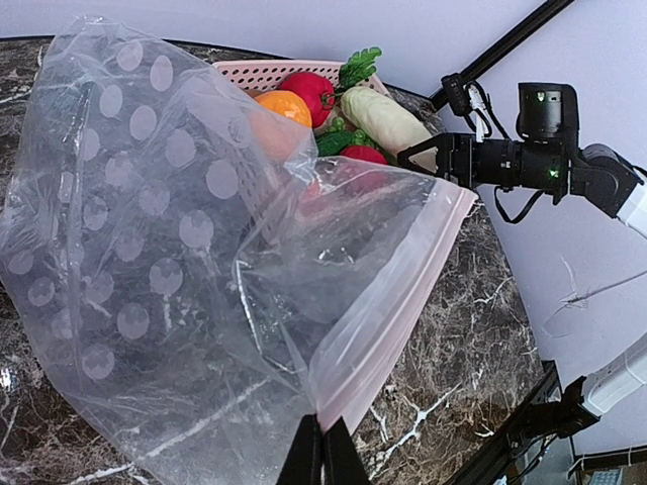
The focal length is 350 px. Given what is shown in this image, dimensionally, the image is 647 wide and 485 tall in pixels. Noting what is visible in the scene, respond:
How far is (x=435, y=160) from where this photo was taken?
0.401 meters

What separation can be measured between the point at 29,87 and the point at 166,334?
0.334m

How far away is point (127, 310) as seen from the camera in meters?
0.246

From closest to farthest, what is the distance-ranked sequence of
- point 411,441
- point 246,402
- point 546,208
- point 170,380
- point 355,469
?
point 355,469 → point 170,380 → point 246,402 → point 411,441 → point 546,208

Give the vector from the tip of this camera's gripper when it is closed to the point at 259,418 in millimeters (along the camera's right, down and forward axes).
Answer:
(-50, 96, 177)

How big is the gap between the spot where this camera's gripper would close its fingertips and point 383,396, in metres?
0.325

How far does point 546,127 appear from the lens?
0.299 meters

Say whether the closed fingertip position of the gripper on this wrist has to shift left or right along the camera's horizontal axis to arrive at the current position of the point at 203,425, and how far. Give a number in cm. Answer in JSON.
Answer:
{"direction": "left", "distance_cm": 9.1}

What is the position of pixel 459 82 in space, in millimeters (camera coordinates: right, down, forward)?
(177, -197, 367)

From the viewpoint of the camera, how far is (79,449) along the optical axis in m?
0.204

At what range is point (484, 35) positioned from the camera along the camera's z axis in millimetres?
638

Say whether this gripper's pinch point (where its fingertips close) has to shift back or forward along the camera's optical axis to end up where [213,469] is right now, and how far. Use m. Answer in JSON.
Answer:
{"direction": "forward", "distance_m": 0.138}

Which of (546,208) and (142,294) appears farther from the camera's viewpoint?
(546,208)

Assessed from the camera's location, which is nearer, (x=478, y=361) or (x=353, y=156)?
(x=353, y=156)

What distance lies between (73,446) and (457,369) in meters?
0.488

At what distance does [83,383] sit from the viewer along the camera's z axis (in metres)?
0.207

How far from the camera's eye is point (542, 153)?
1.045ft

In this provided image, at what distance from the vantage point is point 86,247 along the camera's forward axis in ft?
0.791

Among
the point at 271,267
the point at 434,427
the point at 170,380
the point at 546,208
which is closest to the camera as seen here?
the point at 170,380

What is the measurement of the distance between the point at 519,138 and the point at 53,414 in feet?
3.050

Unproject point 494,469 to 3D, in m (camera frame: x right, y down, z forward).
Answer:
(0.291, 0.364, 0.426)

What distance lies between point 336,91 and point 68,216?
431mm

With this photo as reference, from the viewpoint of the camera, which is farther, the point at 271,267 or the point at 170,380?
the point at 271,267

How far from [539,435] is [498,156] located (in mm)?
506

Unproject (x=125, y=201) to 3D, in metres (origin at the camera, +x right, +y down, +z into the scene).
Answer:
(-0.167, -0.037, 0.275)

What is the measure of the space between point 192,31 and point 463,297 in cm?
61.5

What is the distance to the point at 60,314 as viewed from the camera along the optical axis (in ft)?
0.696
